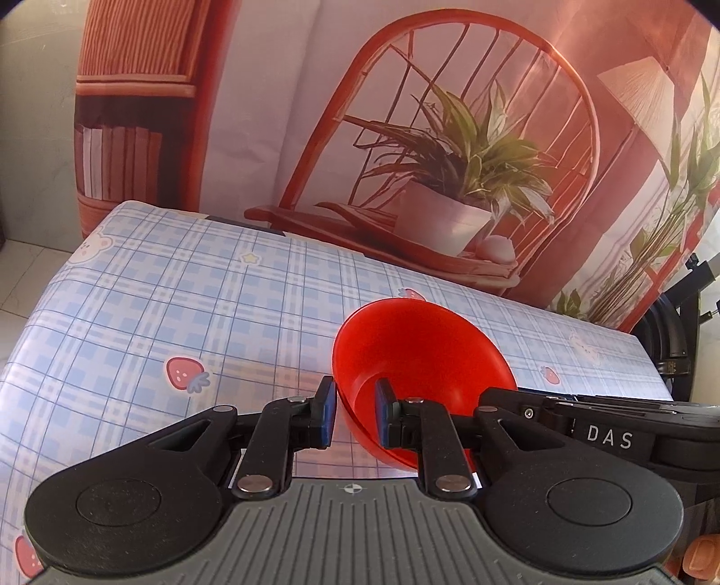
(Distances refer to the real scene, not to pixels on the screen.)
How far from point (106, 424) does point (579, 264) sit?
667 mm

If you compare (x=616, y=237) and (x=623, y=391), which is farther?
(x=616, y=237)

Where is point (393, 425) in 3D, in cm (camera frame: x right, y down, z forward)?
(1.3, 3.9, 10.4)

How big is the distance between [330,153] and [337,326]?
205 mm

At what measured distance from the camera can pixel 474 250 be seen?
0.463 metres

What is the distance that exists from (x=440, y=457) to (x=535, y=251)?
1.666ft

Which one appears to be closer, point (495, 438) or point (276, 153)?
point (495, 438)

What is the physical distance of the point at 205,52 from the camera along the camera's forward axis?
24.1 centimetres

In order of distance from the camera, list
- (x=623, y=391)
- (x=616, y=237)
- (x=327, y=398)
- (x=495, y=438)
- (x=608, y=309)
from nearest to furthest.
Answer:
(x=495, y=438)
(x=327, y=398)
(x=623, y=391)
(x=616, y=237)
(x=608, y=309)

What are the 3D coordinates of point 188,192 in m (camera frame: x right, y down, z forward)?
(-0.195, -0.132, 0.349)

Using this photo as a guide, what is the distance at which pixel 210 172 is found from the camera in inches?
13.38

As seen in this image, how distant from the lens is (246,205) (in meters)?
0.383

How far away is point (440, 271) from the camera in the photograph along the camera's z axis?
47.1cm

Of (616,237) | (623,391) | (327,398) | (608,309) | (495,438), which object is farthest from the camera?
(608,309)

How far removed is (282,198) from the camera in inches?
15.21

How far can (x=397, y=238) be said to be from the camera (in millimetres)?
436

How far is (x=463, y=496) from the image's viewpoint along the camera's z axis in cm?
5.7

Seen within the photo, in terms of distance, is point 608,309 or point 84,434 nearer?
point 84,434

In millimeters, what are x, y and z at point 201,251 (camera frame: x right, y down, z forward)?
(-130, -45, 266)

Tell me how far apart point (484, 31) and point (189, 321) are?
0.386 m

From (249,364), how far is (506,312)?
0.296 m

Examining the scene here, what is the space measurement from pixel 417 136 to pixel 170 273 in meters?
0.288

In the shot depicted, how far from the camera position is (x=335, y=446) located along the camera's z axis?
189mm
